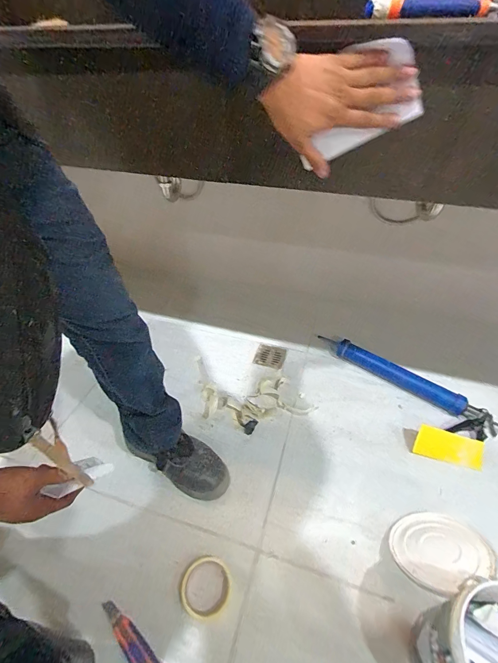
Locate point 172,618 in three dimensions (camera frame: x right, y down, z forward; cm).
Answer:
(-13.5, 50.6, 55.3)

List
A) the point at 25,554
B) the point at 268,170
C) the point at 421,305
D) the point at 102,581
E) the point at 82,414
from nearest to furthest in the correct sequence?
the point at 268,170, the point at 102,581, the point at 25,554, the point at 82,414, the point at 421,305

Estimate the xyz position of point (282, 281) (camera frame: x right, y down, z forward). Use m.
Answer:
(0.146, -0.220, 1.372)

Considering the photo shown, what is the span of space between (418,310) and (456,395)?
40.3 cm

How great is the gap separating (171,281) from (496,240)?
120.9 centimetres

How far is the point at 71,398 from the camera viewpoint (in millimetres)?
960

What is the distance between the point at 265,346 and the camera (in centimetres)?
112.1

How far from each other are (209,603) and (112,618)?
0.168 metres

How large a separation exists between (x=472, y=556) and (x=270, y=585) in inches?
14.57

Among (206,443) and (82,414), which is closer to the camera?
(206,443)

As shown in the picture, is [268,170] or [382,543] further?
[382,543]

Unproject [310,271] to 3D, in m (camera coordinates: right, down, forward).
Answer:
(0.261, -0.252, 1.325)

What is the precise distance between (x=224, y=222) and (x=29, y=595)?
1343mm

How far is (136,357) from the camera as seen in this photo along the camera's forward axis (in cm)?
57.9

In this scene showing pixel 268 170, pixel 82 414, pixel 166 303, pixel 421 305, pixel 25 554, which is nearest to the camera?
pixel 268 170

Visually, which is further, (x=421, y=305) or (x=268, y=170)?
(x=421, y=305)

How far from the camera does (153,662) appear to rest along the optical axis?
0.501 m

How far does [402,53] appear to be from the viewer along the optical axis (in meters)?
0.386

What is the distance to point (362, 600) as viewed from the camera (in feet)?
1.876

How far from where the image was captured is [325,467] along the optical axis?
0.783 meters

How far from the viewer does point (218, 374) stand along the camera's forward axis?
1.020 metres

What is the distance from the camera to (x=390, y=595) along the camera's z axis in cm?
57.6

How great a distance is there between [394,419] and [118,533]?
746mm
